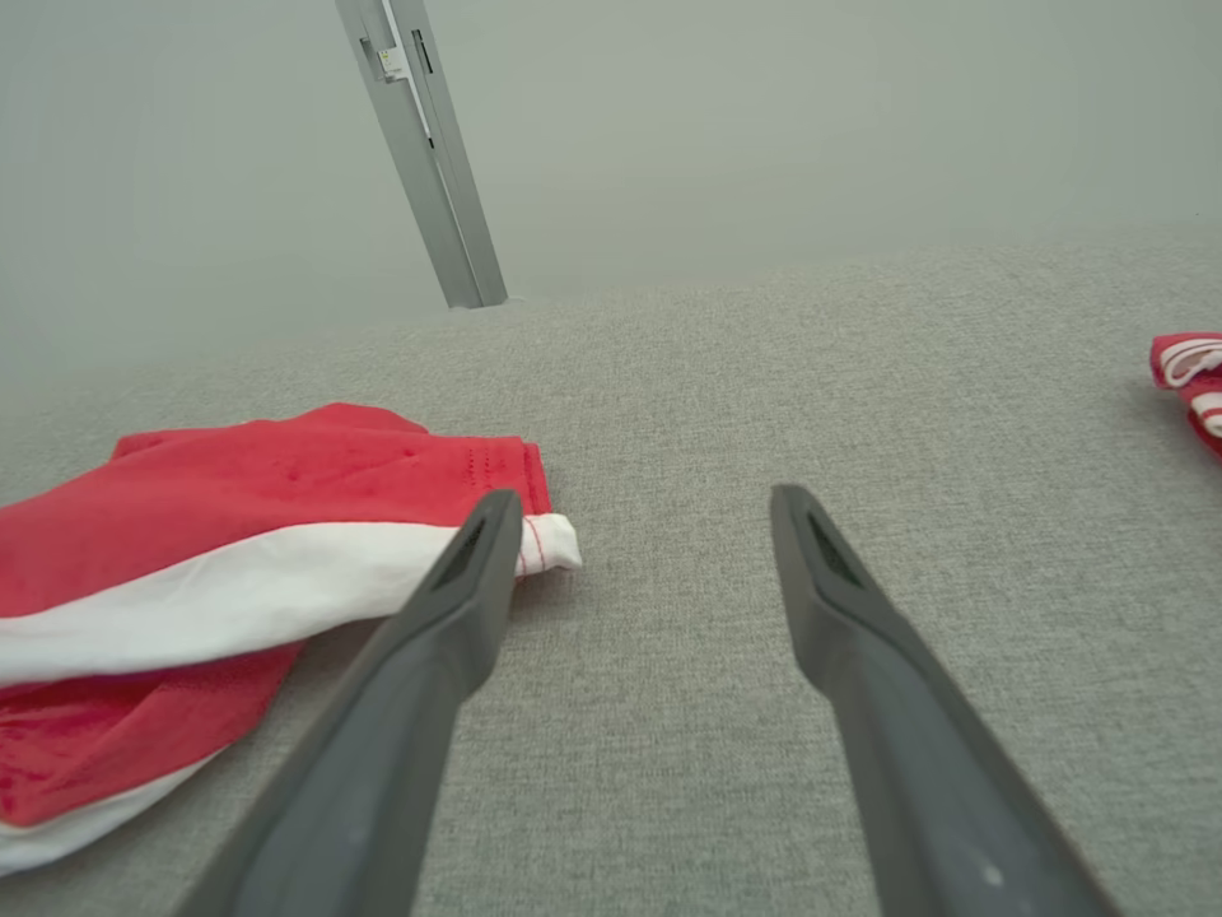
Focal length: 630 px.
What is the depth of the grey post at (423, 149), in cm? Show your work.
True size ≈ 7.4 cm
Edges: (393, 160), (461, 137)
Size in the image = √((461 − 393)² + (160 − 137)²) = 72 px
Distance = focal length × true size / size in the image = 630 × 7.4 / 72 = 64.8 cm
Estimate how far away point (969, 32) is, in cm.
53.0
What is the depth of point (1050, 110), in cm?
56.2
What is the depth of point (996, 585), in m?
0.175
